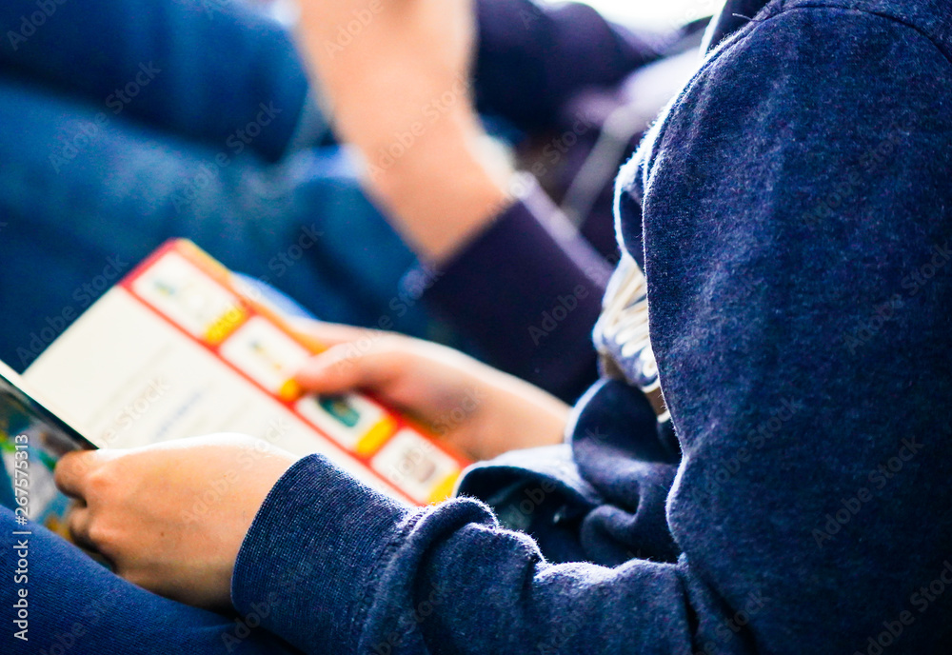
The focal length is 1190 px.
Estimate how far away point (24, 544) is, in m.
0.41
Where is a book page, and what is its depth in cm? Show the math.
Pixel: (222, 379)
Edge pixels: (73, 326), (462, 466)
Size in pixels = sqrt((462 - 73)^2 + (466 - 326)^2) = 413 px
Physical size ≈ 17.5 cm
Distance = focal length * physical size / size in pixels = 1190 * 17.5 / 413 = 50.4 cm
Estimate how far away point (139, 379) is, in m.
0.49
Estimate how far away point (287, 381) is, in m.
0.51
